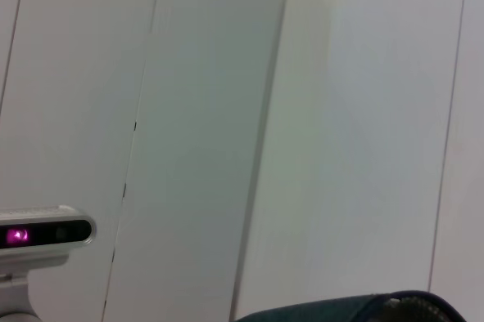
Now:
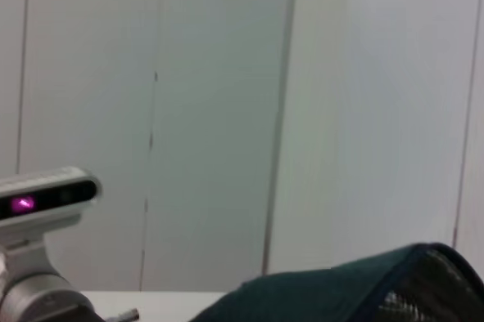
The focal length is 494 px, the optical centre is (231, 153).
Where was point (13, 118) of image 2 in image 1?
out of view
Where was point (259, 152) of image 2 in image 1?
[233, 208]
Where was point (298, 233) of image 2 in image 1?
[268, 294]
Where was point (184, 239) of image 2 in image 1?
[149, 294]
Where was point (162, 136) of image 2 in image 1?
[137, 185]
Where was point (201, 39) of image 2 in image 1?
[185, 93]
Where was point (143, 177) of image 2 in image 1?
[113, 226]
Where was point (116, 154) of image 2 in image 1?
[88, 200]
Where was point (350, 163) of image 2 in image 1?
[324, 225]
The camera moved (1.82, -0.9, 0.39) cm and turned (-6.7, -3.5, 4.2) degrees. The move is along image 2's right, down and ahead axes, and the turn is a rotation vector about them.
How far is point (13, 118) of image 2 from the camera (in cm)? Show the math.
Match in image 1: out of view, so can't triangulate
Estimated depth ≈ 142.1 cm
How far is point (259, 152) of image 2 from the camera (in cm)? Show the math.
Match in image 1: (233, 208)
Lens distortion: small
Without the rotation = (233, 208) rotated by (6.7, 3.5, -4.2) degrees = (265, 149)
Disparity in x = 265 - 259 = 6 px, too small to triangulate
Estimated depth ≈ 151.4 cm
